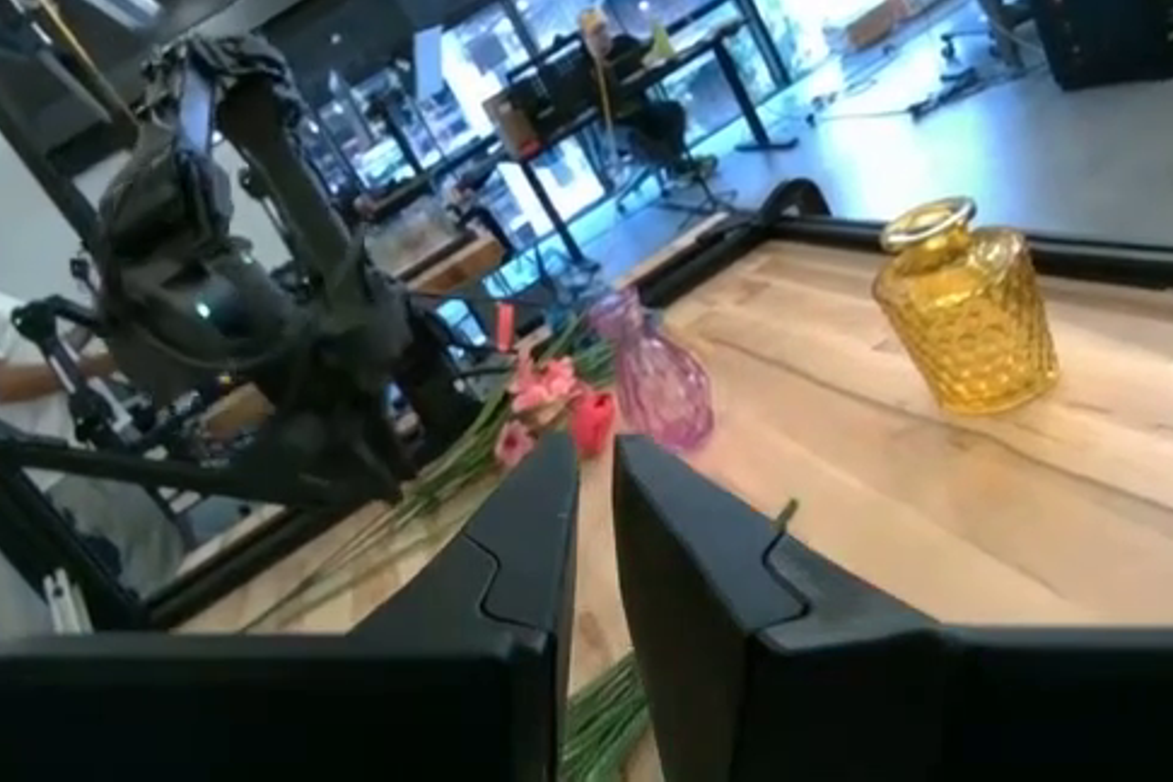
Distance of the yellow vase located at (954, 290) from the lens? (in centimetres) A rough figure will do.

Close to 37 cm.

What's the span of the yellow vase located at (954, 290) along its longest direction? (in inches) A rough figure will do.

About 4 in.

